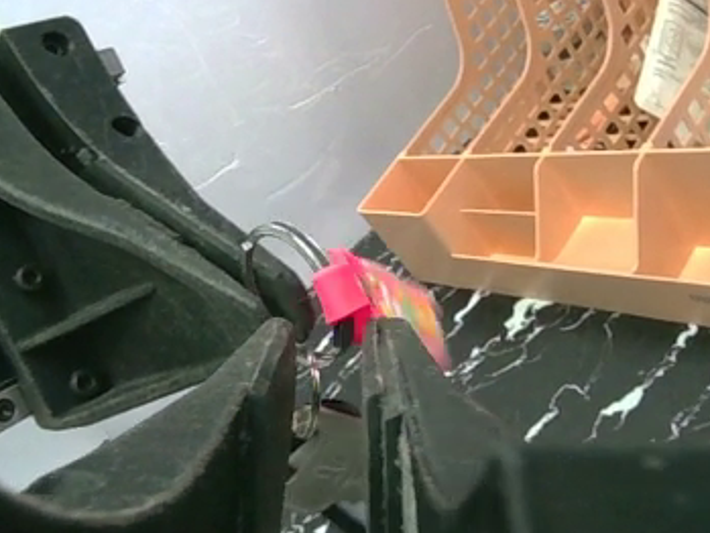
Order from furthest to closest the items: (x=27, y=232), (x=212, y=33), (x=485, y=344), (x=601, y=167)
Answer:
(x=212, y=33) → (x=485, y=344) → (x=601, y=167) → (x=27, y=232)

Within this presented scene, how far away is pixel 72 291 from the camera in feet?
0.665

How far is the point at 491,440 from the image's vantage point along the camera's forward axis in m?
0.086

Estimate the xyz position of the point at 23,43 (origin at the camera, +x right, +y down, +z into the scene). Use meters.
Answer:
(-0.087, -0.059, 0.209)

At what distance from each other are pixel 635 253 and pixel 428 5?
1.309ft

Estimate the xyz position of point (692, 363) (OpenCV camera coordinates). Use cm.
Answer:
(20.0, 5.7, 46.9)

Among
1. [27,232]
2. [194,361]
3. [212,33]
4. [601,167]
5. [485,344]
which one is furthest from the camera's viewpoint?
[212,33]

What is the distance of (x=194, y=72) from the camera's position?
73.1 cm

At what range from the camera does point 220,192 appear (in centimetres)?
77.6

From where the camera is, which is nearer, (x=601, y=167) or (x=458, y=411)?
(x=458, y=411)

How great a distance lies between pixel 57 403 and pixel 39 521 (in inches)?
6.77

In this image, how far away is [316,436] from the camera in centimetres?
16.0

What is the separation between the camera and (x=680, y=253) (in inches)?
20.11

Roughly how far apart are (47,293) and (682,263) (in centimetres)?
42.4

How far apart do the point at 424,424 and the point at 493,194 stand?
532mm

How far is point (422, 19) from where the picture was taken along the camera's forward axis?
785mm

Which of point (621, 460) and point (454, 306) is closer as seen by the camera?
point (621, 460)

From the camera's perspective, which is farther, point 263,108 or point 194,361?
point 263,108

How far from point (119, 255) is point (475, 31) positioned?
0.579 m

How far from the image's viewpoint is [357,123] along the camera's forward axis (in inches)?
31.44

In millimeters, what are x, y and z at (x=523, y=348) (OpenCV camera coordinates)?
(119, 58, 563)

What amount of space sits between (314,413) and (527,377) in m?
0.408

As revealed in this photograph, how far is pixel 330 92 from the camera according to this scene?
0.779 metres
